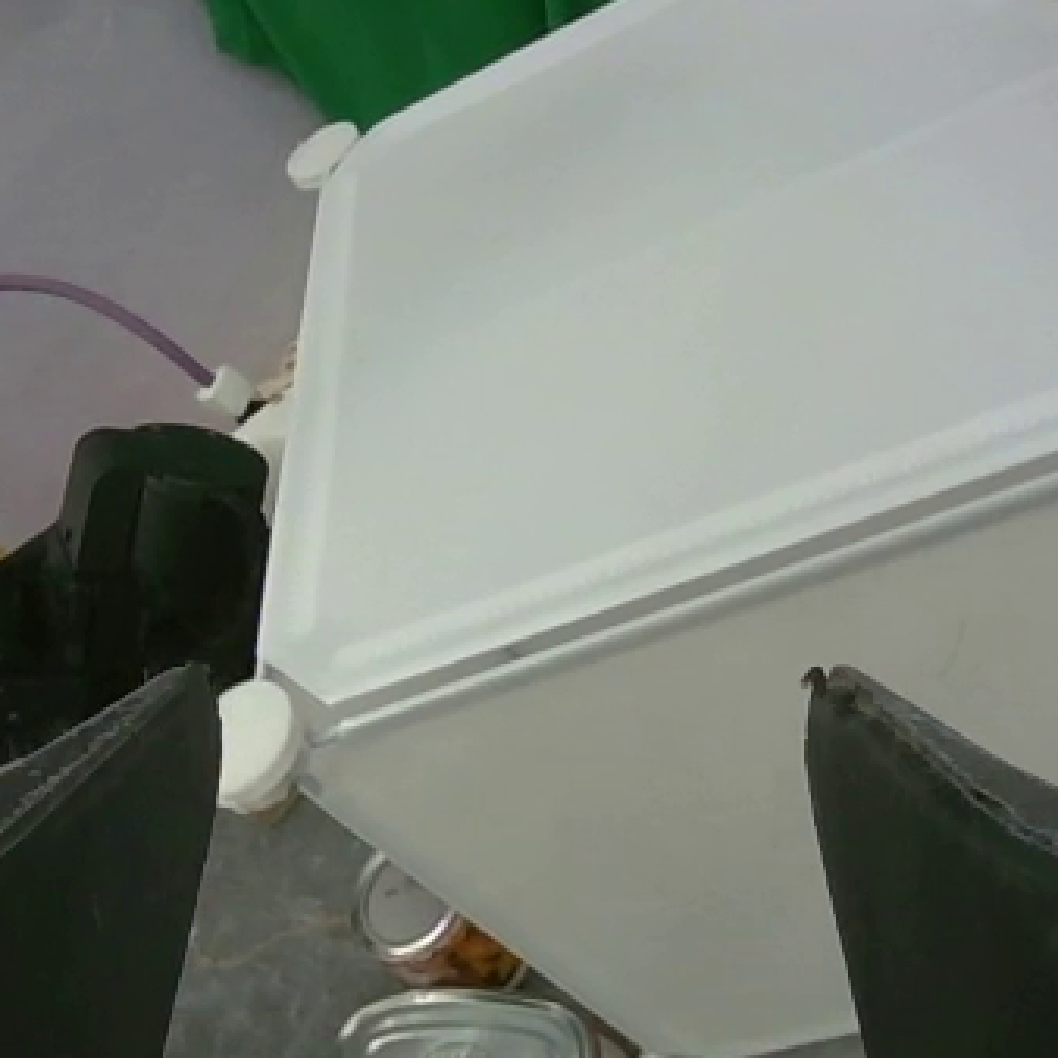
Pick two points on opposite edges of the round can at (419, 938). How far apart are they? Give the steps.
Actual size ≈ 7.7 cm
Edges: (357, 892), (485, 987)
Size in pixels = sqrt((485 - 357)^2 + (987 - 892)^2) = 159 px
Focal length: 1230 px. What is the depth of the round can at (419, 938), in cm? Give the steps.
Distance from the camera = focal length * actual size / size in pixels = 1230 * 7.7 / 159 = 59.6 cm
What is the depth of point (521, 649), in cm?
30.5
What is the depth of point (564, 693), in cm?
31.4
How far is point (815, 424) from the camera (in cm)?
30.1
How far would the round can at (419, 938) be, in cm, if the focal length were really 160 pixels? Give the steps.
Distance from the camera = focal length * actual size / size in pixels = 160 * 7.7 / 159 = 7.7 cm
